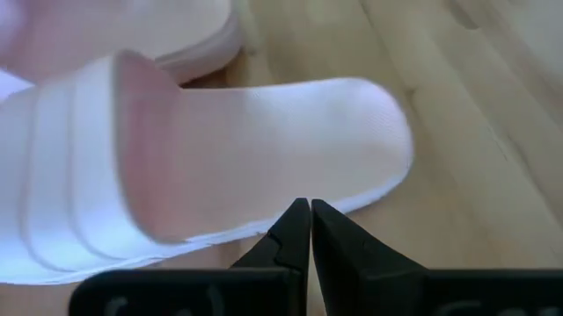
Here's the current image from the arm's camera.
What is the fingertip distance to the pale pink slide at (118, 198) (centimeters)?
I estimate 7.4 cm.

